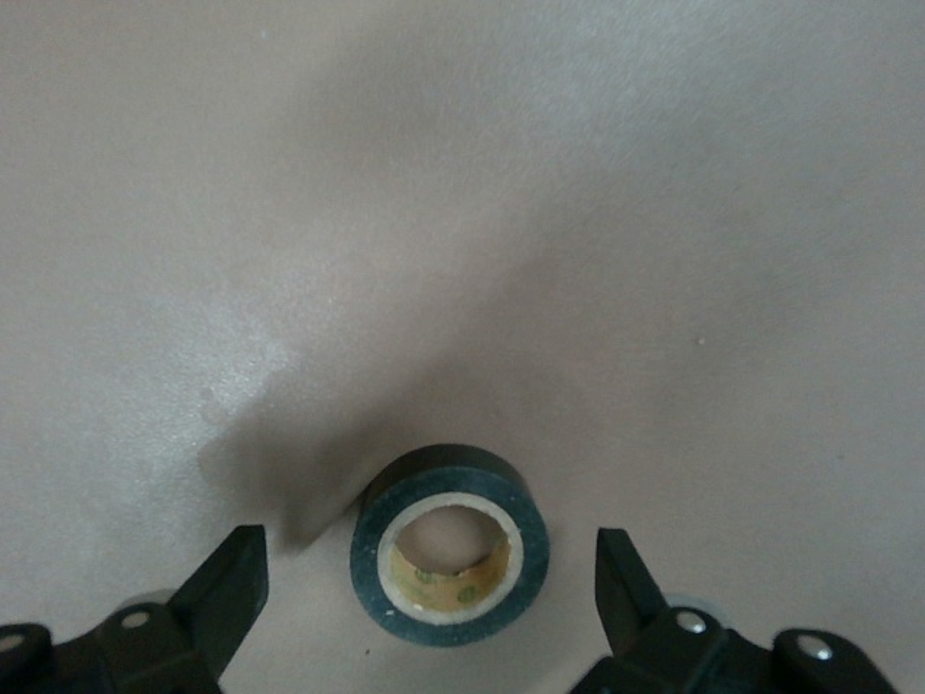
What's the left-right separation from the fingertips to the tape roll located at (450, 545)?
right 0.2 inches
